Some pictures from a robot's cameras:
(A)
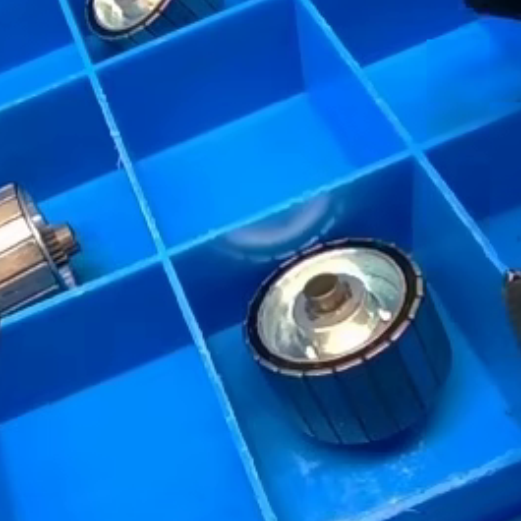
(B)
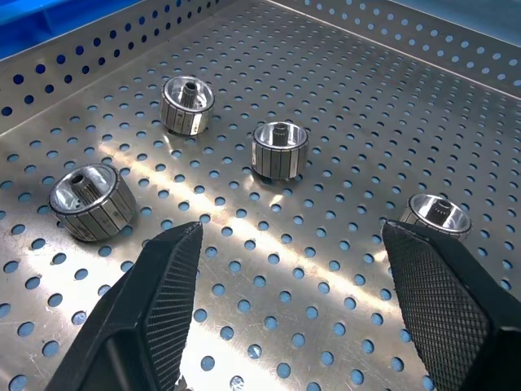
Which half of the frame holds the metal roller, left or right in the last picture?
Left

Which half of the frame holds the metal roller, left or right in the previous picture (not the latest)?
Right

